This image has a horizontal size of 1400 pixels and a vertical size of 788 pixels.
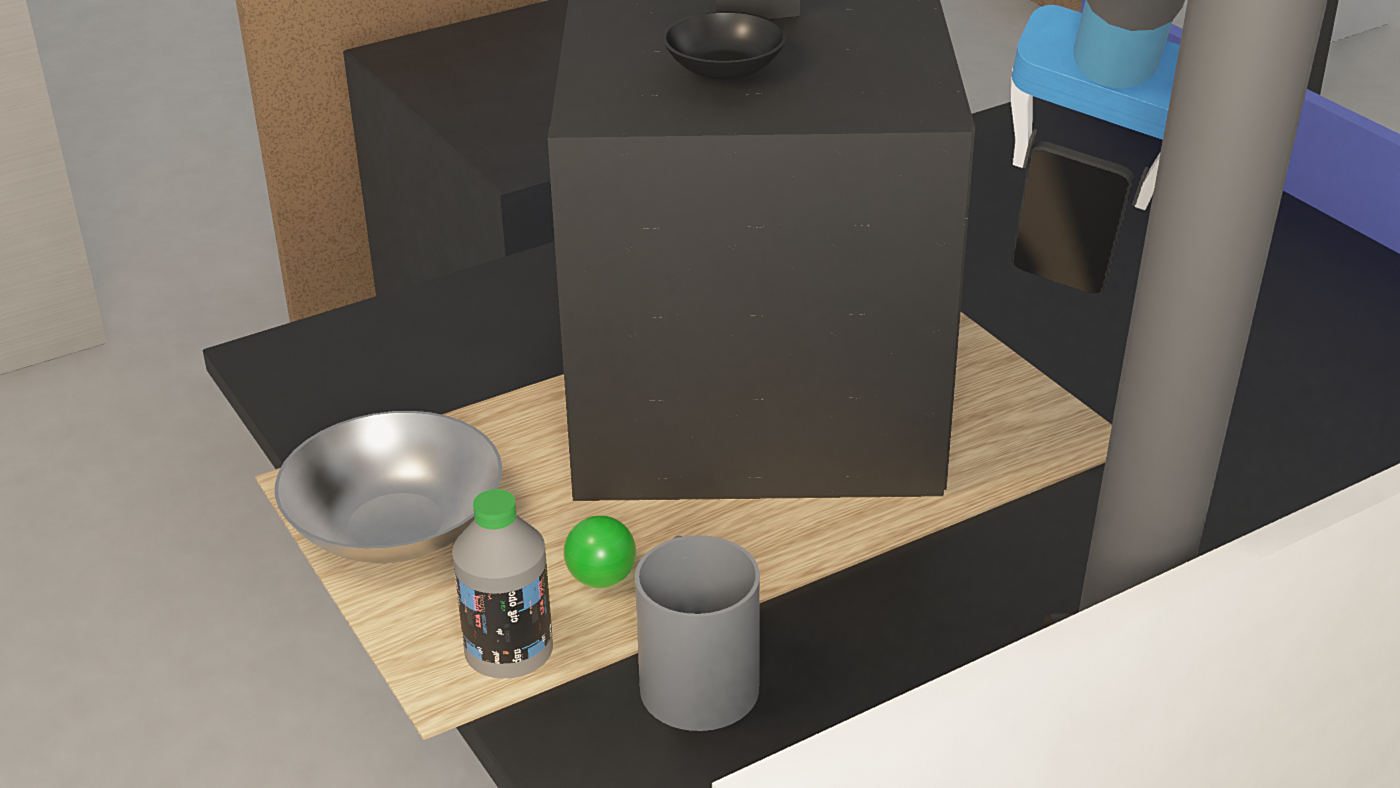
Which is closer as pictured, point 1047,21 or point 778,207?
point 1047,21

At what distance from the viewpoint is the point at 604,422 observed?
1481 millimetres

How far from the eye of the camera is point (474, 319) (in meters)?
1.766

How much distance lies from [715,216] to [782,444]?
219 mm

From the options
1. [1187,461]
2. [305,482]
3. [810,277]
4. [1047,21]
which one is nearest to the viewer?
[1187,461]

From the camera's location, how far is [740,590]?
132.9 centimetres

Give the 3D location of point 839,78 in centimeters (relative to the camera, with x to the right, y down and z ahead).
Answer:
(10.7, -24.3, 141.2)

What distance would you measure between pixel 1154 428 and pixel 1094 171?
13.32 inches

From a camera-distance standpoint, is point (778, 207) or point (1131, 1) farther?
point (778, 207)

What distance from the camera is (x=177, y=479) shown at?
9.716 ft

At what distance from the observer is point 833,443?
1494 millimetres

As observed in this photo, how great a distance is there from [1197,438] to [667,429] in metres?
0.562

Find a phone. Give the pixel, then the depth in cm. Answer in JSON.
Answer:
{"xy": [1070, 216], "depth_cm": 135.2}

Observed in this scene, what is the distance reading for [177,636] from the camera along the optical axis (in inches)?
104.48

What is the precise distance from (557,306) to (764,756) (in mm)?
626

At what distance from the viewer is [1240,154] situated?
886mm

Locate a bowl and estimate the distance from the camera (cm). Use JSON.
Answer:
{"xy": [387, 484], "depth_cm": 154.0}

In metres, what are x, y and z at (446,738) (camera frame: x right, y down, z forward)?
(-0.342, 0.465, 2.479)

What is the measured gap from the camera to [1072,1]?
4.369 m
